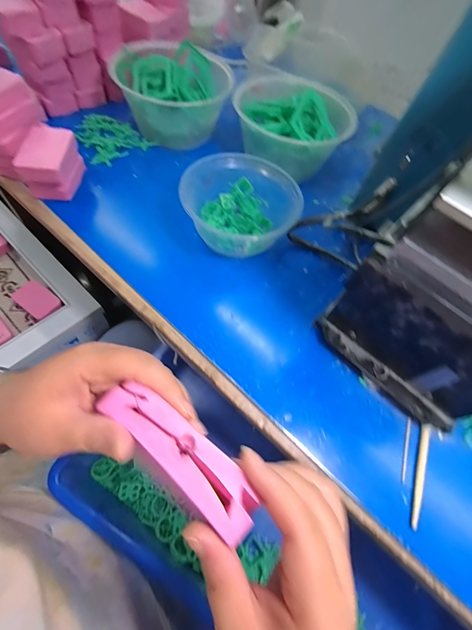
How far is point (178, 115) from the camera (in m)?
0.393
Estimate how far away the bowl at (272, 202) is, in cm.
36.0
